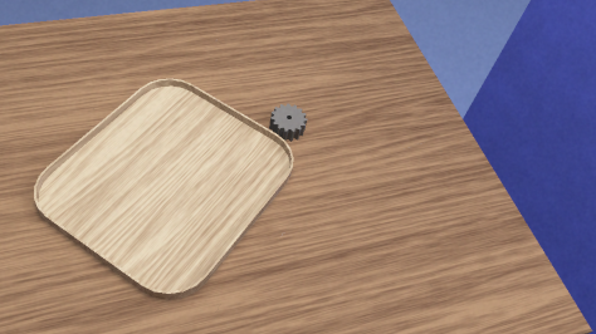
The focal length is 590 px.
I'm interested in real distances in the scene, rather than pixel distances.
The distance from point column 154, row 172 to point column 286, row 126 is 5.9 inches.
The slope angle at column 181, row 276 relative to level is 0°.
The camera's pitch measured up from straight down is 36°.
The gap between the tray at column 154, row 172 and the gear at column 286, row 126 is 0.2 inches.
